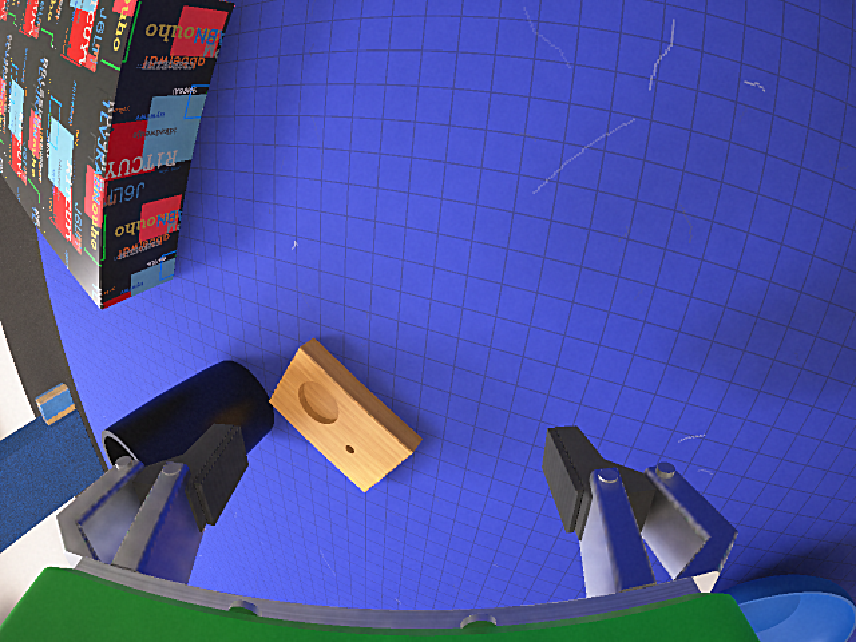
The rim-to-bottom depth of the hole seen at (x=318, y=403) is 0.4 centimetres.
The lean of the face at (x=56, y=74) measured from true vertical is 90°.
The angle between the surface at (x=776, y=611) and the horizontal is 0°.
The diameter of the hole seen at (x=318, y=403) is 2.1 centimetres.
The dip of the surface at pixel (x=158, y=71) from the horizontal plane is 90°.
